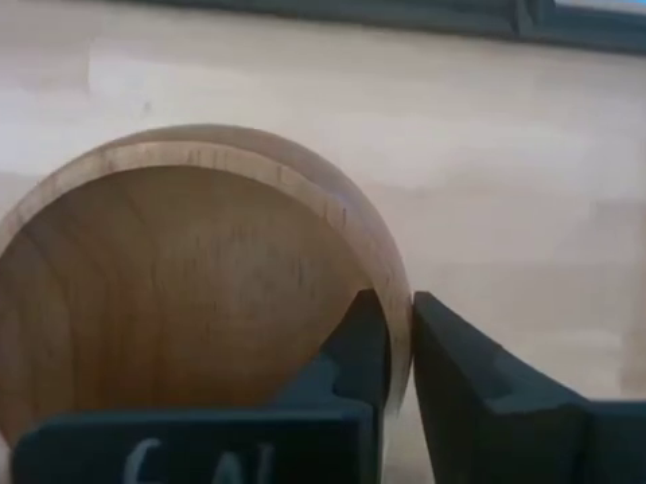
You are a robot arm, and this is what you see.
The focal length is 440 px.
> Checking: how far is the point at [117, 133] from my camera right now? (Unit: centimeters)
26.6 centimeters.
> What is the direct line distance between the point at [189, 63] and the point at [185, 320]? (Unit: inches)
7.4 inches.
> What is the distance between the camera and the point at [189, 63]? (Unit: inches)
10.5 inches.
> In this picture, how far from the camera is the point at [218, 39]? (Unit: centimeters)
26.7 centimeters.
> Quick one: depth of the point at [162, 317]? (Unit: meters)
0.135 meters.
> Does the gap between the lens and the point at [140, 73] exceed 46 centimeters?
No.
